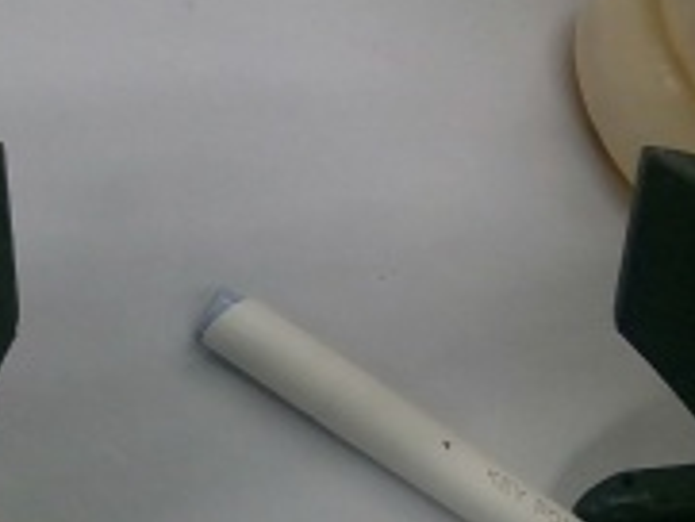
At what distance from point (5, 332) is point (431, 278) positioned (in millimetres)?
111

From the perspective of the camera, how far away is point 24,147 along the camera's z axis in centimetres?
15.7

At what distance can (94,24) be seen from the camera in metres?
0.176

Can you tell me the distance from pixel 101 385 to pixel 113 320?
0.012 meters

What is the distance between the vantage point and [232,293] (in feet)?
0.541

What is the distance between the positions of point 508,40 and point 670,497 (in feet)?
0.411

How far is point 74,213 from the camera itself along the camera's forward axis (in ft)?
0.515

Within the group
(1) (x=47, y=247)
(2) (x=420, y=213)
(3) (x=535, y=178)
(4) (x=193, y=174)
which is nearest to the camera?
(1) (x=47, y=247)

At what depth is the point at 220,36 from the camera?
0.190m

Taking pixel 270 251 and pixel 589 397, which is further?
pixel 589 397

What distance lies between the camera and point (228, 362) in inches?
6.31

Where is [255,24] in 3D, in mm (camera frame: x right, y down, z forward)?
(-23, -57, 196)

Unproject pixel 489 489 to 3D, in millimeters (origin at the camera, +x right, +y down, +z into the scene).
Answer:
(27, 43, 168)

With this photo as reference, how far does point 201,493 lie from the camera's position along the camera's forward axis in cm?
14.9

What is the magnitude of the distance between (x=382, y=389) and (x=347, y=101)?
72 millimetres

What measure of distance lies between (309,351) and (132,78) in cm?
7.0

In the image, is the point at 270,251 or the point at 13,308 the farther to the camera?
the point at 270,251

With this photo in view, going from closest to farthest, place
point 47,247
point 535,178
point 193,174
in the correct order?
point 47,247
point 193,174
point 535,178

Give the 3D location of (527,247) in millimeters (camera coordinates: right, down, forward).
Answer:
(43, -4, 207)

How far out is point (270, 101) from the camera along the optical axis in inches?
7.45

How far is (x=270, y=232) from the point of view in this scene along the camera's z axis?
17.6 centimetres

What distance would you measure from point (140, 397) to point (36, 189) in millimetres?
45

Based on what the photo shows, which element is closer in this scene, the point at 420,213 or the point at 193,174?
the point at 193,174
